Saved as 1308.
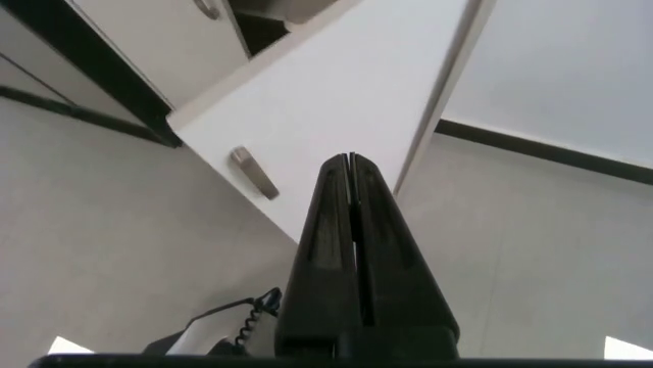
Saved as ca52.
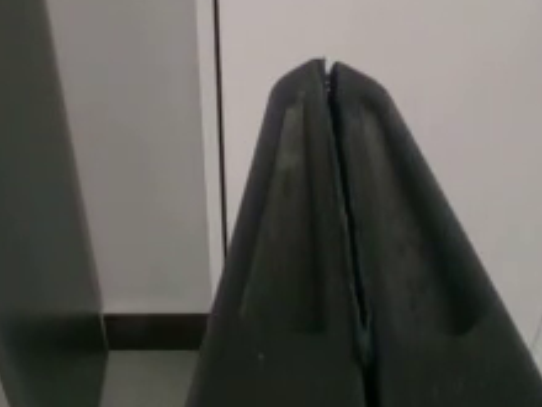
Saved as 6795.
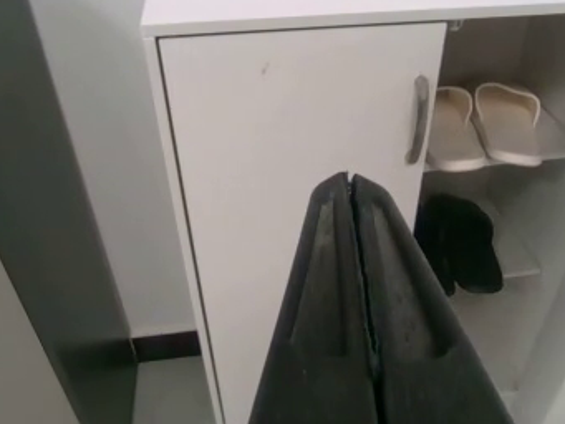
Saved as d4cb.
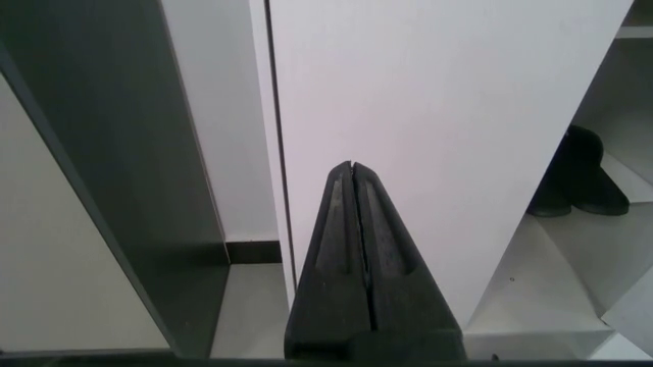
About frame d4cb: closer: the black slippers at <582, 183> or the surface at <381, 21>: The surface at <381, 21>
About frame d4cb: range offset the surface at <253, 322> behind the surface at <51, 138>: 37.0 cm
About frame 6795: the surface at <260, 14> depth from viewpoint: 43.0 cm
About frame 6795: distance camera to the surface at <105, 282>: 86.5 cm
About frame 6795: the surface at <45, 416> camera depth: 69.1 cm
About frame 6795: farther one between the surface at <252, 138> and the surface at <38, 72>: The surface at <38, 72>
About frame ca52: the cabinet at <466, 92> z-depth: 46.7 cm
